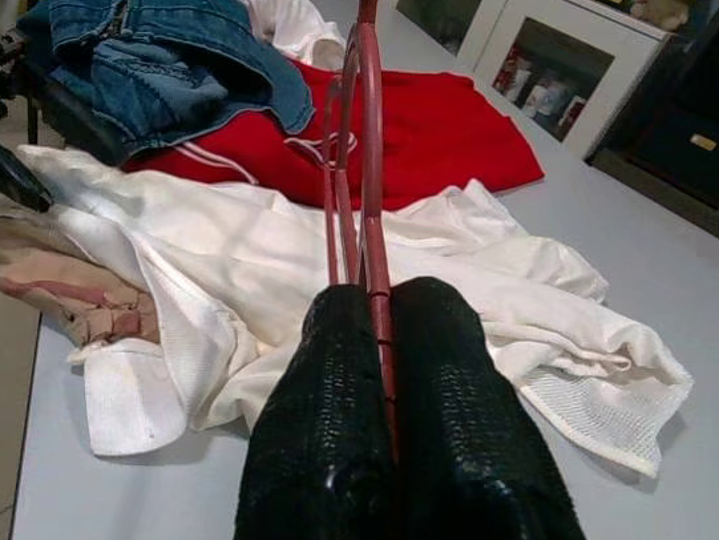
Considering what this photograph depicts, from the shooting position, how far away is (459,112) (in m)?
0.678

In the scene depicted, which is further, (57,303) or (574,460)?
(574,460)

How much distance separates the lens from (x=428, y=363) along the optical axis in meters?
0.071

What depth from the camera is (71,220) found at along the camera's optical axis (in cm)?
28.6

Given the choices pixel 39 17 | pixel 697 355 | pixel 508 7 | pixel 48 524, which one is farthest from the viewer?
pixel 508 7

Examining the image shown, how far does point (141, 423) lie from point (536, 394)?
0.239 meters

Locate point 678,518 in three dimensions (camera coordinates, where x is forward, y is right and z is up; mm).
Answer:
(320, 182, -141)

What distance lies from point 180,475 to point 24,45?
0.767 ft

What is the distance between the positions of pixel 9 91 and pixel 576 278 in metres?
0.426

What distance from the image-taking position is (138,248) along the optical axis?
0.283m

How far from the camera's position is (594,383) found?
0.374 m

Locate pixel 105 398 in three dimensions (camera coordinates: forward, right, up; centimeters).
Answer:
(24.4, -11.8, -5.9)

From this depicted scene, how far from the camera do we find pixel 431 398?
6.6cm

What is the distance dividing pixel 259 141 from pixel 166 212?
86 millimetres

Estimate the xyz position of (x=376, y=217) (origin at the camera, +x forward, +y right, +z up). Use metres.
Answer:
(0.107, 0.003, 0.011)

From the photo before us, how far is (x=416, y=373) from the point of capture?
0.232ft

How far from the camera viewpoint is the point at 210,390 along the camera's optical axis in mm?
257

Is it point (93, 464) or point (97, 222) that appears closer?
point (93, 464)

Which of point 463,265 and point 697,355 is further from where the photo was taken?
point 697,355

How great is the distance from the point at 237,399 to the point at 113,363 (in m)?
0.064

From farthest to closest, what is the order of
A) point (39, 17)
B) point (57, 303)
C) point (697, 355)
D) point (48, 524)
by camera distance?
point (697, 355) > point (39, 17) > point (57, 303) > point (48, 524)

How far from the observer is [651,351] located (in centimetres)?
38.8

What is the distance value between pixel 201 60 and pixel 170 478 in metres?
0.317
